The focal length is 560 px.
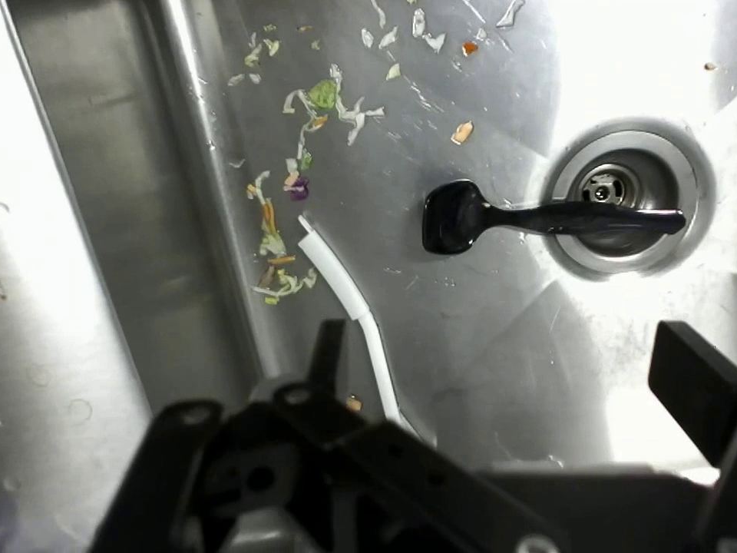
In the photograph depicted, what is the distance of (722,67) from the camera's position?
0.391m

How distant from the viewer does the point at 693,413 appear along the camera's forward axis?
134 mm

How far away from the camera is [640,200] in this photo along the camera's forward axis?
0.426 m

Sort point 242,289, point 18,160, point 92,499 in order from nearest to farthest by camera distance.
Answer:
point 18,160, point 92,499, point 242,289

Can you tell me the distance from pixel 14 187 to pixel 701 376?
0.922ft

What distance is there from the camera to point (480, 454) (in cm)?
50.5

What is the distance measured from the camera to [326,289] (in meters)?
0.460

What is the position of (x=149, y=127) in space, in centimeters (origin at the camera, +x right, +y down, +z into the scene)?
(-16.0, -10.9, 42.0)

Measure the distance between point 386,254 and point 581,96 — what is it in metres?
0.186

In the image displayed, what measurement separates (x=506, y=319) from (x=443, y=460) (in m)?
0.387

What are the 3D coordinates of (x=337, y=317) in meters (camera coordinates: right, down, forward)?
(-0.025, 0.034, 0.467)

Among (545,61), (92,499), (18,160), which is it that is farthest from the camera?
(545,61)

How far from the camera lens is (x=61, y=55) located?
40.9 centimetres

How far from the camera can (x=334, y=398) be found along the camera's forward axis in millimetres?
116

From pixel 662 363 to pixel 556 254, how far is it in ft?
1.003

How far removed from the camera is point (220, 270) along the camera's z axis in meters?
0.456

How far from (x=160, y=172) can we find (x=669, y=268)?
15.85 inches

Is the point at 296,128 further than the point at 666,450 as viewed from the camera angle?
No

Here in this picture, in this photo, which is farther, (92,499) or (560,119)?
(560,119)

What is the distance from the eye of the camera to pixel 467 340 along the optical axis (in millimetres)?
471

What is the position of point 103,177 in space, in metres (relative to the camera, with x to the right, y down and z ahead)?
(-0.198, -0.074, 0.430)

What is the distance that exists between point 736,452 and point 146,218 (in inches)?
16.77

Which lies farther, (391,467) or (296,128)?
(296,128)
